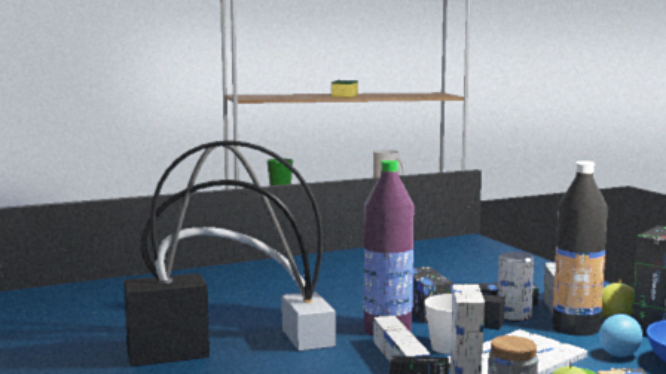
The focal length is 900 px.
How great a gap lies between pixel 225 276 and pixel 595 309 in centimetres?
81.5

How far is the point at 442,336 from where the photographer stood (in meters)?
1.511

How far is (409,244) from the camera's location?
1.590 m

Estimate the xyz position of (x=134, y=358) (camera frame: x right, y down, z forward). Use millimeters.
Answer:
(-316, 277, 1483)

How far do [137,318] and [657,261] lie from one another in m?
0.889

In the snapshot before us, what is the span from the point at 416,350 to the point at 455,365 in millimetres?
154

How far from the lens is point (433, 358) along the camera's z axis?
4.327 ft

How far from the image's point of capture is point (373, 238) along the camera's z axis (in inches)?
62.21

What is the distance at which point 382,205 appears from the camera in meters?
1.565

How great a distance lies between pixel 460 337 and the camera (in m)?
1.254

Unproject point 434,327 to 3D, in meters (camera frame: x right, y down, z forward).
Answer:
(0.173, 0.239, 1.516)

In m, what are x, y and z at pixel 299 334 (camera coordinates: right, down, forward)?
(-0.055, 0.251, 1.537)

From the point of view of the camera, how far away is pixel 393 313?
159.5 centimetres

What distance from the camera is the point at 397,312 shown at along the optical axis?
1.597 metres

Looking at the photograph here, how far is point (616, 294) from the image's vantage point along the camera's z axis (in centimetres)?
163.4
